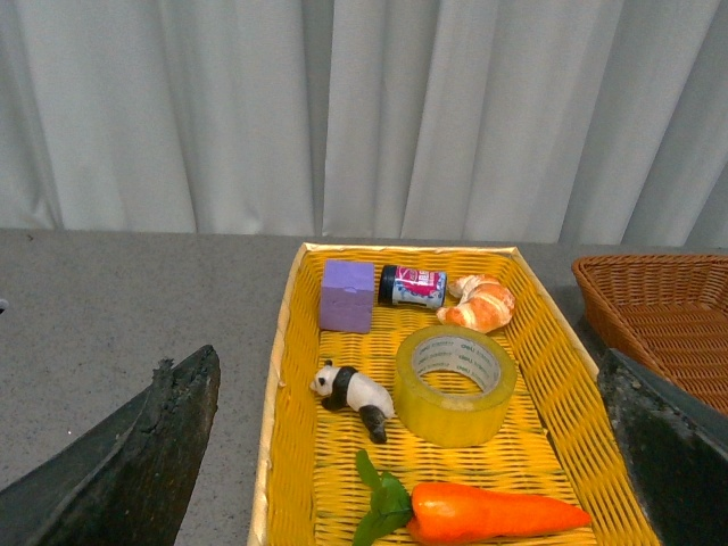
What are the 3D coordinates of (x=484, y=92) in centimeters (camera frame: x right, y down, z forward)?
(16.3, -25.2, 60.8)

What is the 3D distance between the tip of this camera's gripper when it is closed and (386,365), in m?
0.391

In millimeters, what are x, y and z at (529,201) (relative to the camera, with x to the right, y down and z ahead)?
(261, -123, 711)

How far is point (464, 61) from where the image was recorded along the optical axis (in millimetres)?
580

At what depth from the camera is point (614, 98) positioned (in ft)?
2.109

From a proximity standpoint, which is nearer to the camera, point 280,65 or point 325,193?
point 280,65

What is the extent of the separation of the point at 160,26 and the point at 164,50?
0.027m

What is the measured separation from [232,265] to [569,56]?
535 millimetres

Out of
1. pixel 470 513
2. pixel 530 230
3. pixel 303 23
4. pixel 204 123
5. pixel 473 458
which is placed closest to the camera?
pixel 470 513

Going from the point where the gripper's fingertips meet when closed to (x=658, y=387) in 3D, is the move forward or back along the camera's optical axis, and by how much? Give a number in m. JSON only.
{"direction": "back", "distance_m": 0.019}

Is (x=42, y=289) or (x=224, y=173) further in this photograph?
(x=224, y=173)

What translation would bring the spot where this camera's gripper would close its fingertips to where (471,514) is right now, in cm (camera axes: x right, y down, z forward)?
(6.6, 14.7, 21.6)

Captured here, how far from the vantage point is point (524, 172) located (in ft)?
2.239

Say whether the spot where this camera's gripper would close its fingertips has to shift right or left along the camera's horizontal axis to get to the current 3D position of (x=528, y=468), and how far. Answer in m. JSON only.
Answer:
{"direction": "right", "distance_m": 0.132}

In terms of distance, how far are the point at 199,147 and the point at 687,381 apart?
26.63 inches

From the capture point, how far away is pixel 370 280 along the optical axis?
0.501 m

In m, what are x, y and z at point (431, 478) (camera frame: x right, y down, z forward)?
(0.057, 0.165, 0.376)

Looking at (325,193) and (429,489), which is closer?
(429,489)

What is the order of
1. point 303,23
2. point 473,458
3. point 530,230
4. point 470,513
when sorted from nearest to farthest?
point 470,513, point 473,458, point 303,23, point 530,230

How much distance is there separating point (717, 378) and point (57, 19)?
86.7cm

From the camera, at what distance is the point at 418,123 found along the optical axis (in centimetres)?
63.9

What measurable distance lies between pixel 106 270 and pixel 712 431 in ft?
2.231

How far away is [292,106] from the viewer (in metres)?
0.613

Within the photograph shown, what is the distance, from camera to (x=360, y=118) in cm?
61.5

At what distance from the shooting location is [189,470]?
86mm

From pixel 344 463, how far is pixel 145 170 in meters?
0.510

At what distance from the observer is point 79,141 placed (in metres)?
0.628
